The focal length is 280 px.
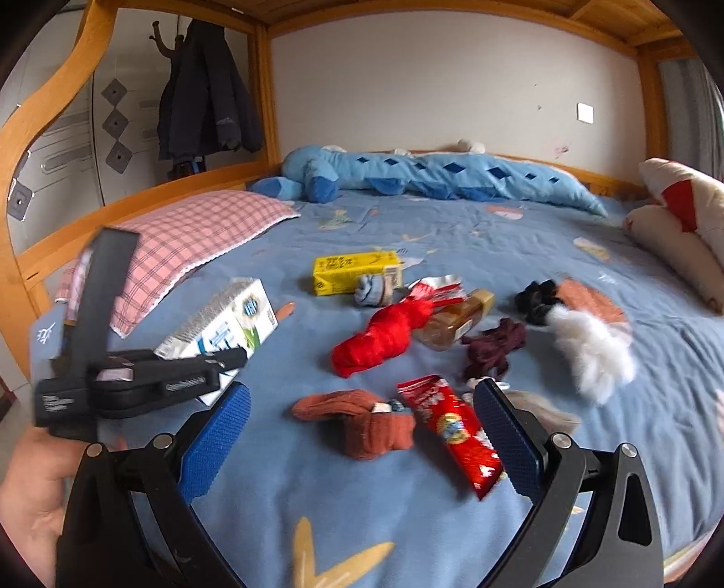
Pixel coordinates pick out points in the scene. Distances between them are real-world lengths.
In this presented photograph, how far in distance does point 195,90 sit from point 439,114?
1.051 m

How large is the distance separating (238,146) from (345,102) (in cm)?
53.3

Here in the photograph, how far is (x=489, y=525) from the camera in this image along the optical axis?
11.9cm

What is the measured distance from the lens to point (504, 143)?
1.008m

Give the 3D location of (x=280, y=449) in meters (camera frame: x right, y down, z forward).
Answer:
(-0.062, 0.119, 0.184)

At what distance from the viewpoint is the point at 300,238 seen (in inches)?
25.84

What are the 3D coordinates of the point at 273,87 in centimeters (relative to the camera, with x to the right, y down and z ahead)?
(-44.8, -106.2, 108.8)

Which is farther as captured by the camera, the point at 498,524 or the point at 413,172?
the point at 413,172

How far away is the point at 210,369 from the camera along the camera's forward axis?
0.143 meters

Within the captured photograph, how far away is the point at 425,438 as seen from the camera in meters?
0.186

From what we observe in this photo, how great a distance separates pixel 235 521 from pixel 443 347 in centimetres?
23.9

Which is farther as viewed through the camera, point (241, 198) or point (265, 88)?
point (265, 88)

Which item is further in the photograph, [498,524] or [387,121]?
[387,121]

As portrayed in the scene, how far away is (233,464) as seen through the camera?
169mm

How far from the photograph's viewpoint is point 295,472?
0.167 m

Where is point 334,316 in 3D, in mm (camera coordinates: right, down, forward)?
(-33, 28, 341)

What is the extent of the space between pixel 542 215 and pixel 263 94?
1327mm

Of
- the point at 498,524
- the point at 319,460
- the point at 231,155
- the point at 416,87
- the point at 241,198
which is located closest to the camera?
the point at 498,524

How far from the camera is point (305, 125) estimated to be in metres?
1.180

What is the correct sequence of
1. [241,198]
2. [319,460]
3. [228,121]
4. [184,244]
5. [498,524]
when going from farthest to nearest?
[228,121] > [241,198] > [184,244] > [319,460] > [498,524]

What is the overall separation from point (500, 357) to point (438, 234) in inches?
17.86

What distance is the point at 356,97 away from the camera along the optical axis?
1.067m

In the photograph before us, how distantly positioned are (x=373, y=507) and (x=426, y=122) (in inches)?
51.95
